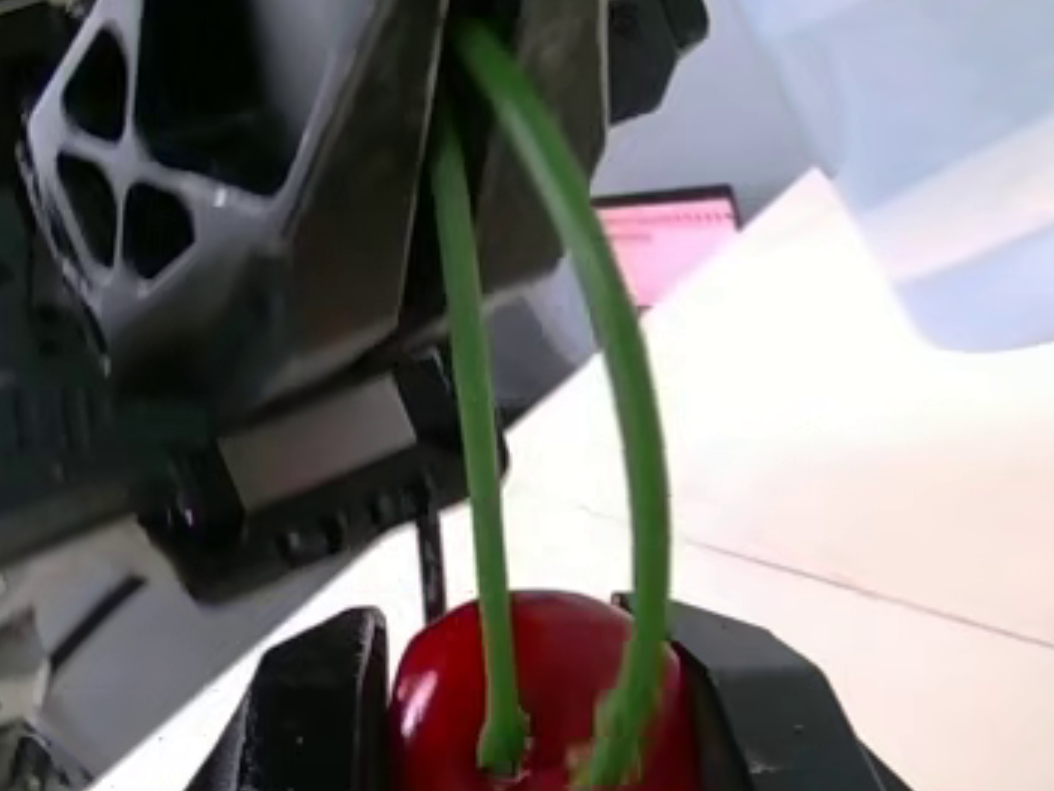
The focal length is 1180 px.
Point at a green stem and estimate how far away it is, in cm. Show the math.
Pixel: (501, 741)
Edges: (453, 129), (504, 774)
Apparent size = √((504 - 453)² + (774 - 129)²) = 647 px
Physical size ≈ 3.8 cm
Depth = focal length · physical size / apparent size = 1180 · 3.8 / 647 = 6.9 cm
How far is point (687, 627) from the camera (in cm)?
8.0
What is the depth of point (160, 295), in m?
0.081
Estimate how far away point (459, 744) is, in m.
0.072
